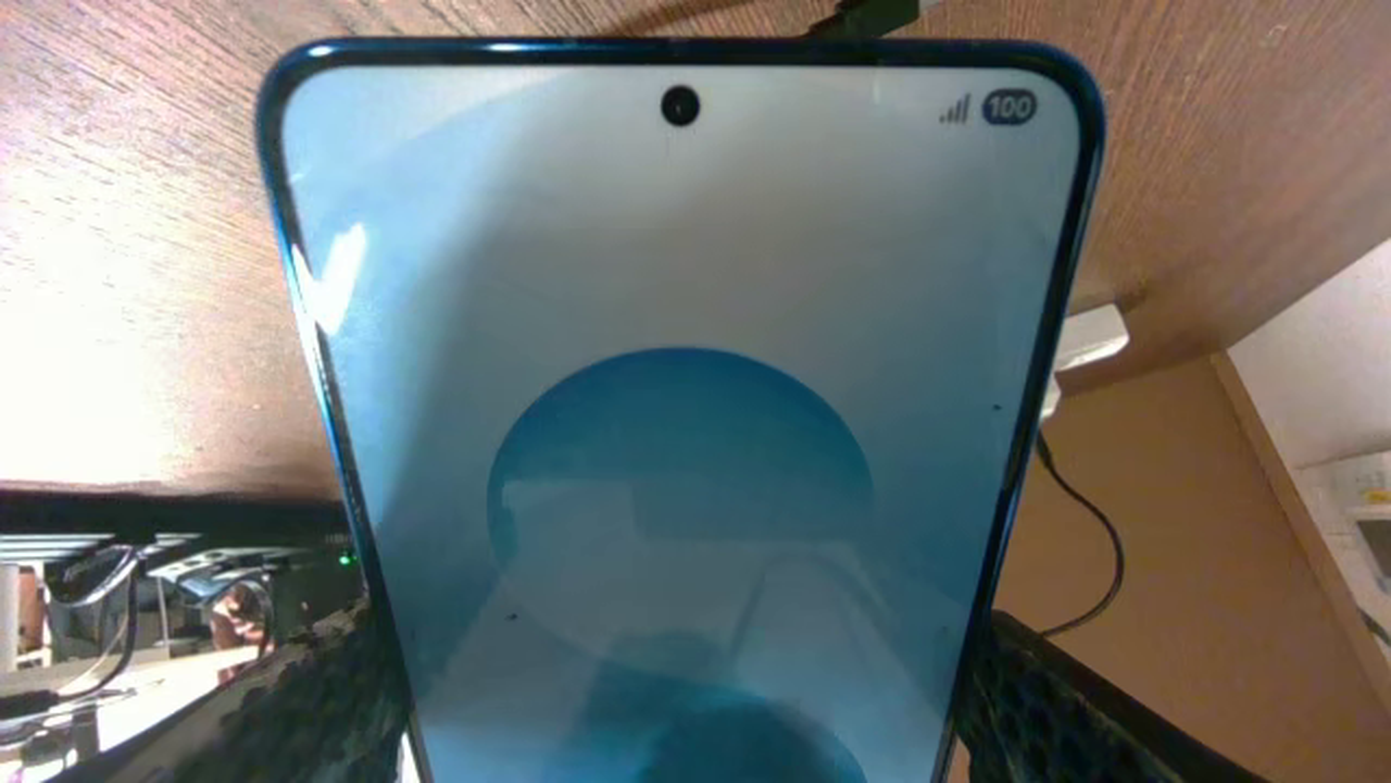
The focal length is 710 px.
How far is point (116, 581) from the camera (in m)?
0.406
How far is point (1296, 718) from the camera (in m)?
0.711
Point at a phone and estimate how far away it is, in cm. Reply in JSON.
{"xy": [679, 262], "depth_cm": 6.8}
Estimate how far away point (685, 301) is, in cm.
6.9
